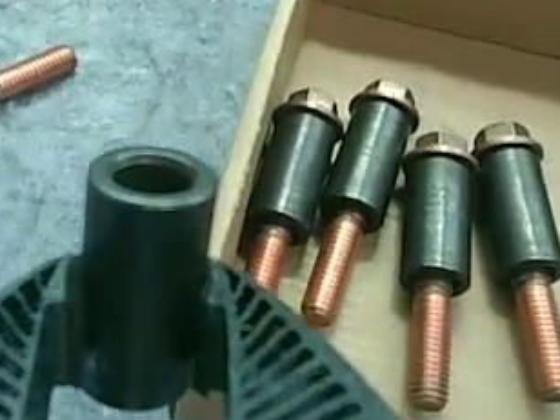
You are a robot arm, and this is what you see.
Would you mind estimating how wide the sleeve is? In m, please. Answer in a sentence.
From the image, the width of the sleeve is estimated at 0.018 metres.
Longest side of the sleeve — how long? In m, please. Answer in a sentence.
The actual length of the sleeve is close to 0.040 metres.
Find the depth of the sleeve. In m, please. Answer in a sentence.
Relative to the camera, the sleeve sits at a depth of 0.116 metres.
